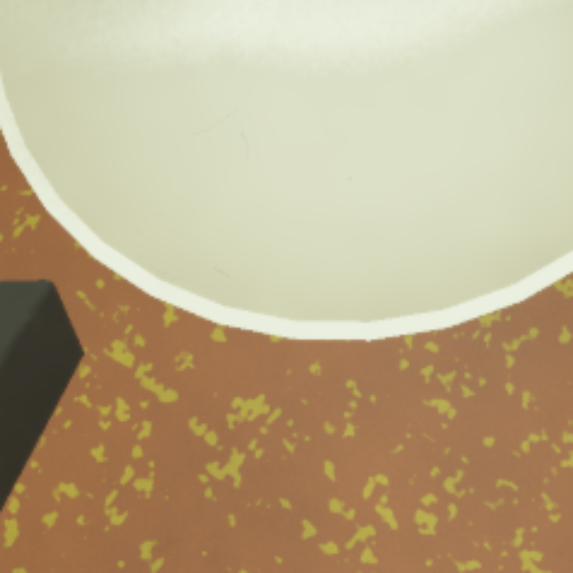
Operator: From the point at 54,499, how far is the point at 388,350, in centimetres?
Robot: ~8.7 centimetres
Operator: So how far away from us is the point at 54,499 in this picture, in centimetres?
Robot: ~18.4 centimetres
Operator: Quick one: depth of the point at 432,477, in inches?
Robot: ~6.3 inches
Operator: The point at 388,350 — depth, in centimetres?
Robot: ~16.6 centimetres
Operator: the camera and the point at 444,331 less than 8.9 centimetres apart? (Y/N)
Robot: N
